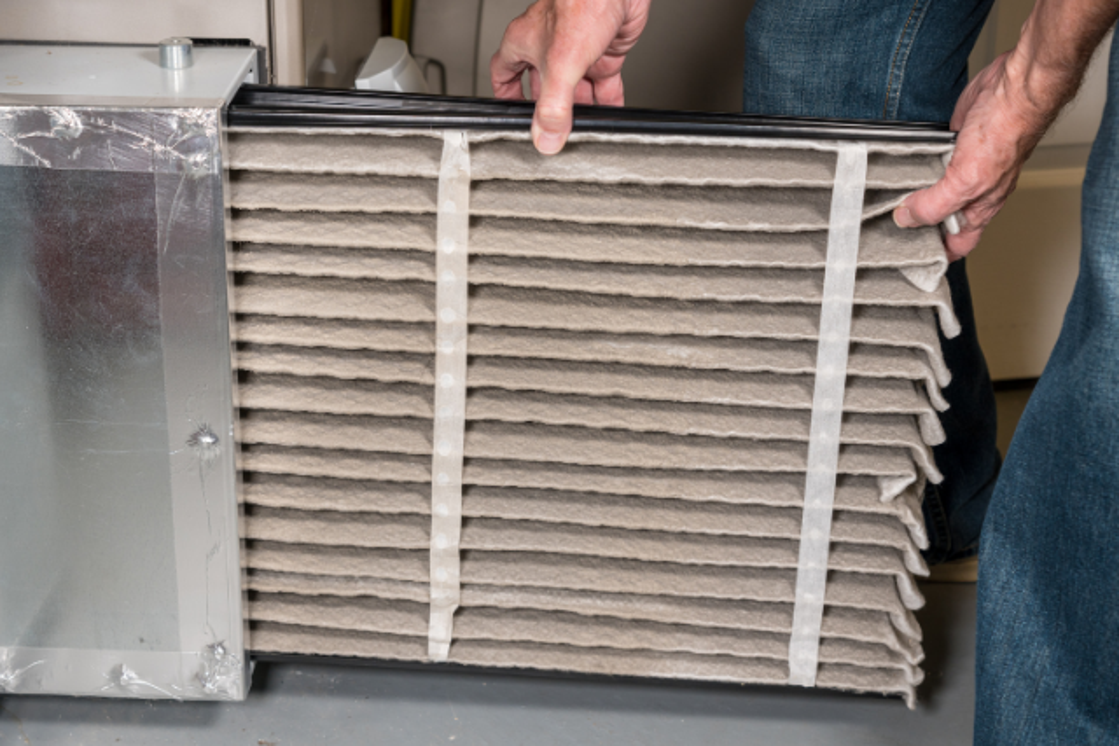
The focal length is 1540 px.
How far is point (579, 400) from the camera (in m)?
1.167
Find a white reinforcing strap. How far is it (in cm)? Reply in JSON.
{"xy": [826, 411], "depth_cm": 114.9}
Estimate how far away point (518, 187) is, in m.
1.115
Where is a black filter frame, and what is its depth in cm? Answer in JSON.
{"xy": [521, 116], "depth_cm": 109.4}
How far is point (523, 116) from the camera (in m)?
1.095
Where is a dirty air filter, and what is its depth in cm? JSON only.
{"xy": [586, 388], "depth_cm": 114.7}
